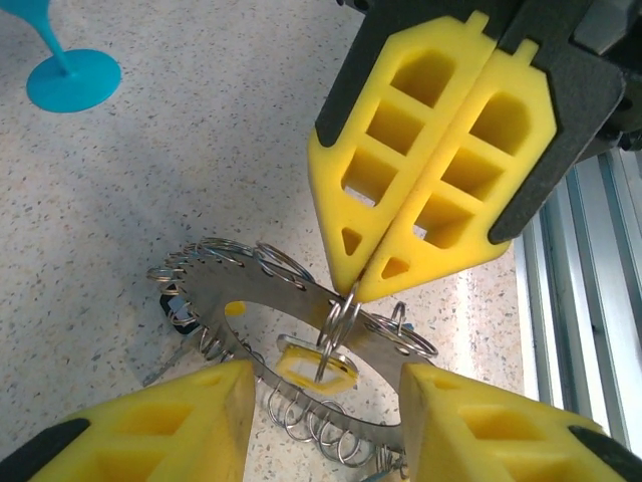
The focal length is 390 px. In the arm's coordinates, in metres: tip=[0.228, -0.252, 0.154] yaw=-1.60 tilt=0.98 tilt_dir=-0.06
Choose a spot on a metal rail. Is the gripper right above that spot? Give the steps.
Metal rail: at (592, 251)
Where the gripper would land: (315, 425)
Error right in the image ≈ 0.195 m
Error up in the image ≈ 0.114 m
Image right, in the arm's axes = (cos(yaw), sin(yaw)) = (cos(-1.60), sin(-1.60)) = (-0.029, -1.000)
Image up, in the arm's axes = (-sin(yaw), cos(yaw)) = (1.000, -0.029)
Move = error right × image right + error up × image up = 0.195 × (-0.029, -1.000) + 0.114 × (1.000, -0.029) = (0.108, -0.198) m
Target = tip + move = (0.228, -0.252) + (0.108, -0.198) = (0.336, -0.450) m
Distance to move = √(0.108² + (-0.198)²) = 0.226 m
Lined up (within 0.02 m)? 0.226 ≥ 0.02, so no
